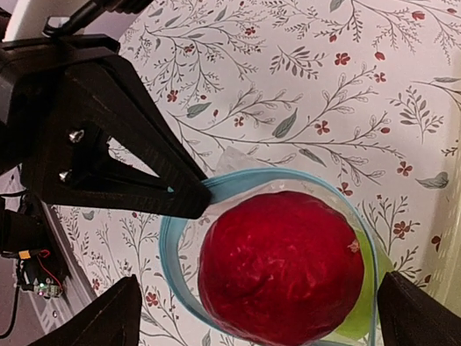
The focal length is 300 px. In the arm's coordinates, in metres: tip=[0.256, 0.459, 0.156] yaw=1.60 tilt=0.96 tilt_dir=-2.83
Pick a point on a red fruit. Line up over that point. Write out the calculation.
Red fruit: pixel (281, 273)
Going straight down, the gripper lands at: (262, 293)
Gap right in the image ≈ 0.007 m
Gap up in the image ≈ 0.007 m
Image right, in the arm's axes = (cos(yaw), sin(yaw)) = (cos(1.60), sin(1.60)) = (-0.029, 1.000)
Image up, in the arm's axes = (-sin(yaw), cos(yaw)) = (-1.000, -0.029)
Move = gap right × image right + gap up × image up = 0.007 × (-0.029, 1.000) + 0.007 × (-1.000, -0.029) = (-0.007, 0.007) m
New position = tip + move = (0.256, 0.459) + (-0.007, 0.007) = (0.249, 0.466) m
Length of the move = √((-0.007)² + 0.007²) = 0.010 m
Lined up already (within 0.02 m)? 0.010 < 0.02, so yes
